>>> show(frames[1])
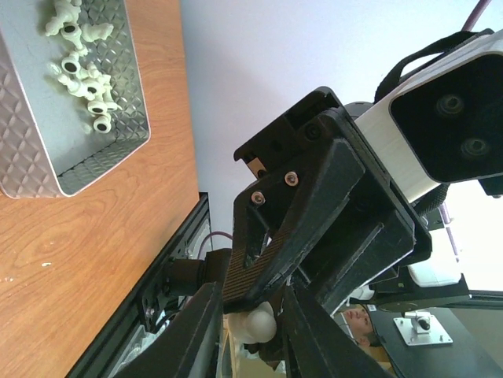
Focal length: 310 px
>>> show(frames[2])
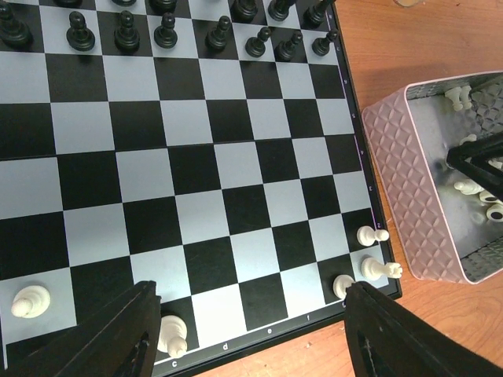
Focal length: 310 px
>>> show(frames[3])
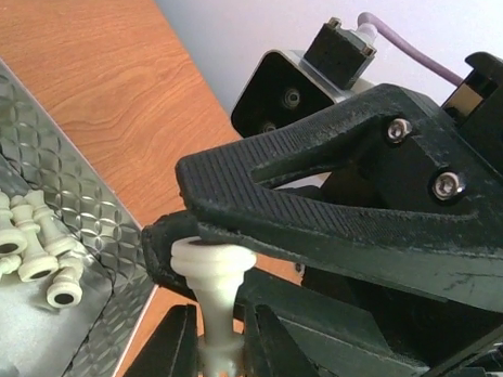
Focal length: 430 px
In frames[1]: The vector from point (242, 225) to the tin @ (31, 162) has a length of 7.0 in.
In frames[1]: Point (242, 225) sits 5.5 in from the camera.
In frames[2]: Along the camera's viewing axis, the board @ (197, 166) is 8.1 in out.
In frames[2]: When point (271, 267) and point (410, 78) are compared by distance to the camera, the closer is point (271, 267).
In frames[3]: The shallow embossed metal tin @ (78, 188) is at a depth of 9.0 in.
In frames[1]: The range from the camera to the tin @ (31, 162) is 8.7 in.
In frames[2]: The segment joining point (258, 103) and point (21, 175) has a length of 6.2 in.
